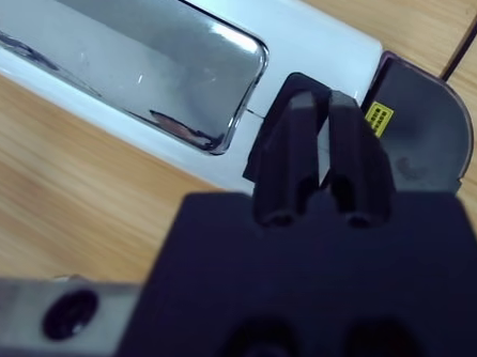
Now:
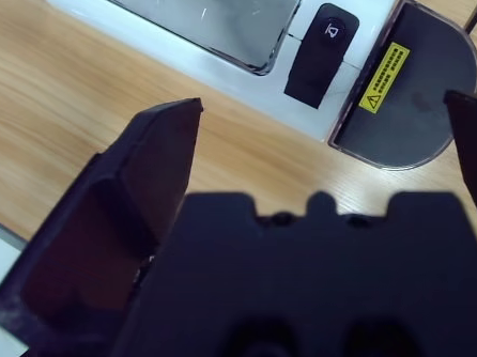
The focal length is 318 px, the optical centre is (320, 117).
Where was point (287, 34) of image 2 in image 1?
[246, 110]
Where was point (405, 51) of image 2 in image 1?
[389, 112]
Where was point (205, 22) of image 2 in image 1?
[144, 91]
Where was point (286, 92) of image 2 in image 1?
[245, 176]
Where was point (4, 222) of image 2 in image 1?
out of view
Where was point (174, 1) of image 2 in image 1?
[104, 63]
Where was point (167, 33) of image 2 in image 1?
[96, 100]
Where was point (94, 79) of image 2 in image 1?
[42, 112]
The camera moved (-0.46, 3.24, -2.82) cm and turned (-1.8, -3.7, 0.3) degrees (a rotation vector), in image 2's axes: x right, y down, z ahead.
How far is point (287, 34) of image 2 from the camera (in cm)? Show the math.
Same point in image 1: (246, 110)
Lens distortion: small
Without the rotation = (246, 110) rotated by (1.8, 3.7, -0.3) degrees = (267, 100)
Disparity in y = 100 - 34 = 66 px
Pixels from centre = 100 - 117 = -17 px
Depth = (focal length * move down - pixels from centre * move ahead) / disparity = (318 * 3.24 - (-17) * (-2.82)) / 66 = (1030.32 - 47.94) / 66 = 982.38 / 66 = 14.9 cm
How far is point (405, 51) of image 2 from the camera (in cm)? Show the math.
Same point in image 1: (389, 112)
Lens distortion: small
Without the rotation = (389, 112) rotated by (1.8, 3.7, -0.3) degrees = (411, 101)
Disparity in y = 101 - 51 = 50 px
Pixels from centre = 101 - 117 = -16 px
Depth = (focal length * move down - pixels from centre * move ahead) / disparity = (318 * 3.24 - (-16) * (-2.82)) / 50 = (1030.32 - 45.12) / 50 = 985.2 / 50 = 19.7 cm
